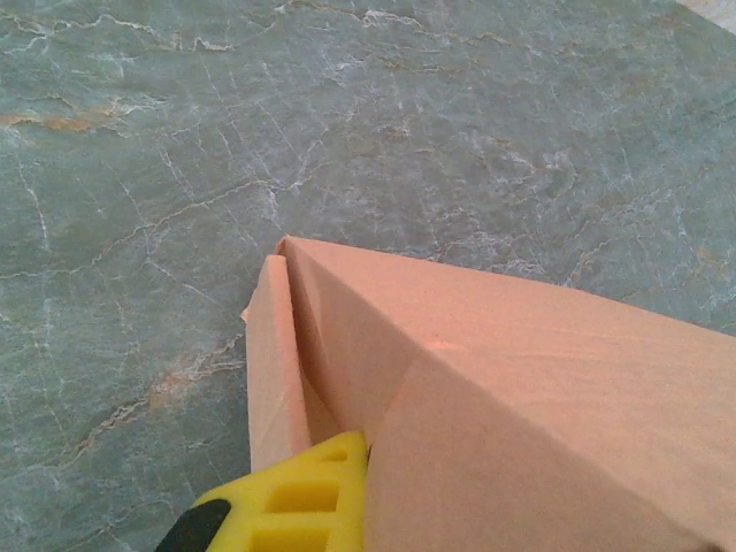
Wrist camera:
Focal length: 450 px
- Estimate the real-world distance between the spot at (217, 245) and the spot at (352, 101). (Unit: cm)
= 10.0
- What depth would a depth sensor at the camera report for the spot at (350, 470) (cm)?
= 7.4
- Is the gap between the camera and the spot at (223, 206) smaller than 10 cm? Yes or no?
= No.
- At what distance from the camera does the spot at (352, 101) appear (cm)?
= 21.8
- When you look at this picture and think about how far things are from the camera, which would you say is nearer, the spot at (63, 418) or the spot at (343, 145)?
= spot at (63, 418)
